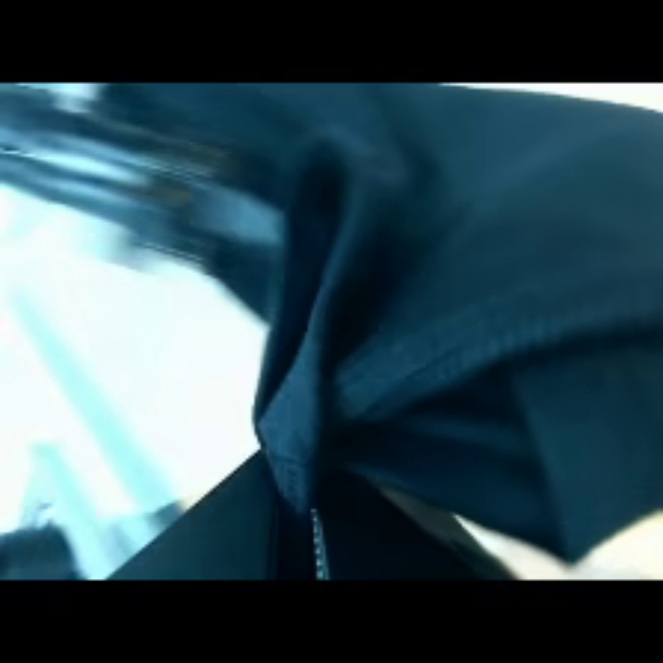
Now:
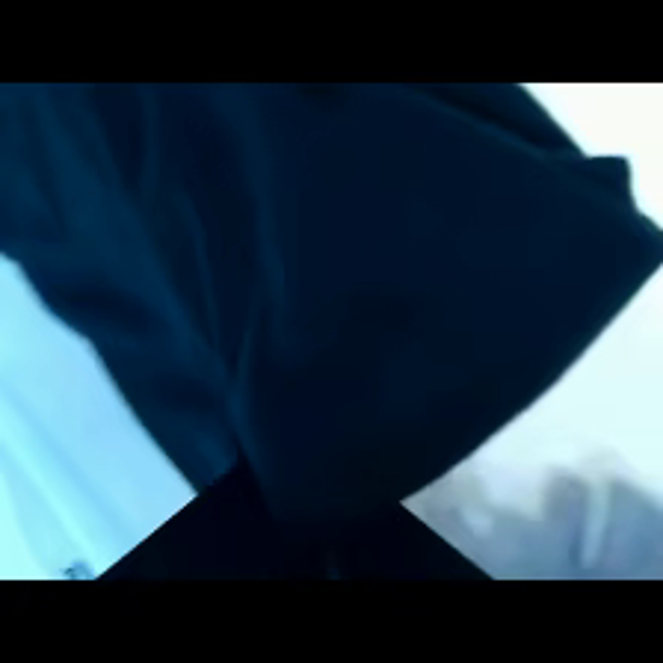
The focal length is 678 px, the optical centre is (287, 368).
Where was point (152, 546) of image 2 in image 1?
on the gripper
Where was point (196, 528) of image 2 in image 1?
on the gripper
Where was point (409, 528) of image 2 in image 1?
on the gripper
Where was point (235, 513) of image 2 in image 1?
on the gripper
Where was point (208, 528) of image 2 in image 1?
on the gripper
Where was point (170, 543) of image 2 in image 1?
on the gripper
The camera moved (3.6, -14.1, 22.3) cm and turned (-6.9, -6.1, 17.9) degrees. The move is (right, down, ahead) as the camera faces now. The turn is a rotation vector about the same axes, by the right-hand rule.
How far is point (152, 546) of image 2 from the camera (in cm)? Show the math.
In image 1: it moves with the camera, so can't triangulate
Depth ≈ 12.9 cm
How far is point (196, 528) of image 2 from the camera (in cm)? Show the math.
In image 1: it moves with the camera, so can't triangulate
Depth ≈ 13.9 cm
